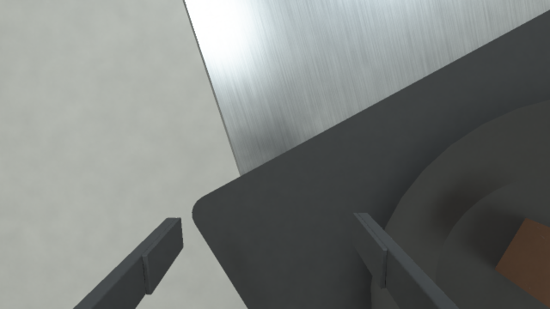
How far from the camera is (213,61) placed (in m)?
0.177

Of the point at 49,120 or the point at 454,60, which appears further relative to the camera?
the point at 49,120

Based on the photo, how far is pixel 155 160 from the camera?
813mm

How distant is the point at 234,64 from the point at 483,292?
25.8 centimetres

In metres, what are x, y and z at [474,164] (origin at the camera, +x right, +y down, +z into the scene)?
(0.137, 0.007, 0.169)

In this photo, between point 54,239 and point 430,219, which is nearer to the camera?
point 430,219

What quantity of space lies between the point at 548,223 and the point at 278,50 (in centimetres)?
23.8

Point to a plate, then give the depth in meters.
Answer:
(476, 210), 0.184 meters

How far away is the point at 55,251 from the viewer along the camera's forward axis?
0.865 m

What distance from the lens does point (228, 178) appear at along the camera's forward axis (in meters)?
0.819

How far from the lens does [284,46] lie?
0.175 m

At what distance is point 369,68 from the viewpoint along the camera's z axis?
176 mm

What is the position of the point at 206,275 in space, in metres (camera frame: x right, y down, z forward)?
(-0.240, 0.424, 0.871)

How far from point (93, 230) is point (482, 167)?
105.7cm

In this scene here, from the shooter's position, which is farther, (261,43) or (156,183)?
(156,183)

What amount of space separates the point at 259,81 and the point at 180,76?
0.685 m

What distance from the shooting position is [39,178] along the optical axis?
827mm

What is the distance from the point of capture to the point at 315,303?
201 mm
